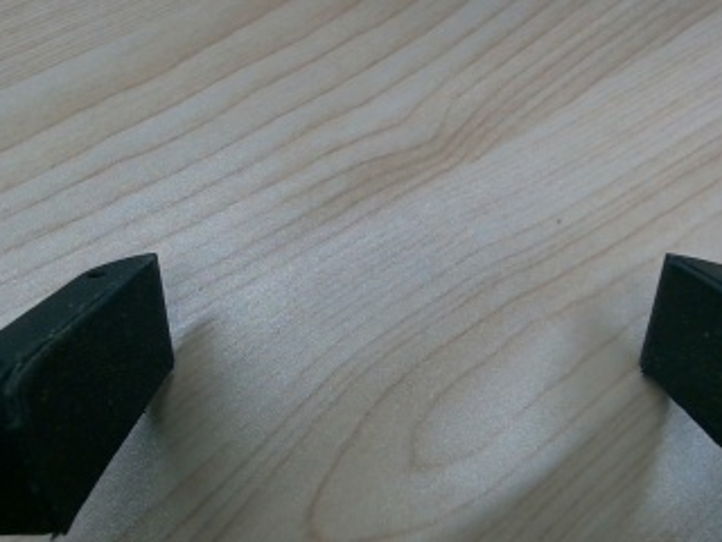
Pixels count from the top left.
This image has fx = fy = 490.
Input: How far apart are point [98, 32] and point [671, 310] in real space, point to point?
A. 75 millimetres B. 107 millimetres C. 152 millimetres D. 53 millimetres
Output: C. 152 millimetres
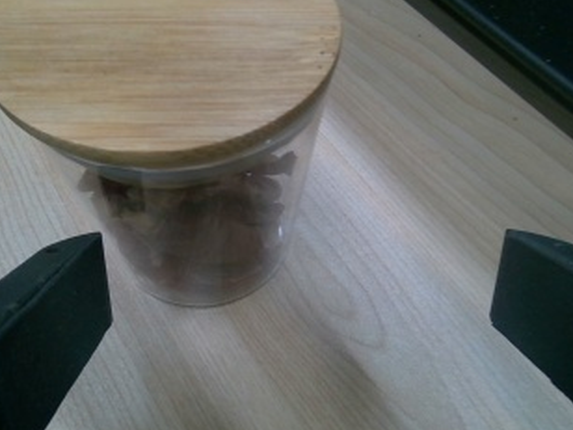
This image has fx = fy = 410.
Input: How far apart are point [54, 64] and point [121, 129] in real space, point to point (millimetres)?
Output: 19 millimetres.
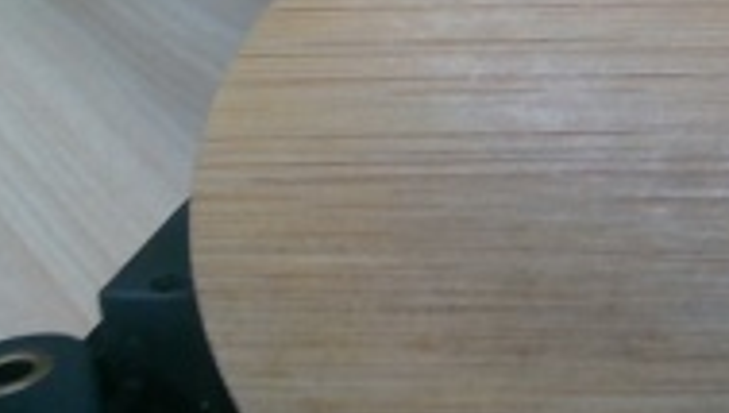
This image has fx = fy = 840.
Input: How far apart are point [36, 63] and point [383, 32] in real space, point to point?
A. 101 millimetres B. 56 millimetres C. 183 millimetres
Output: C. 183 millimetres
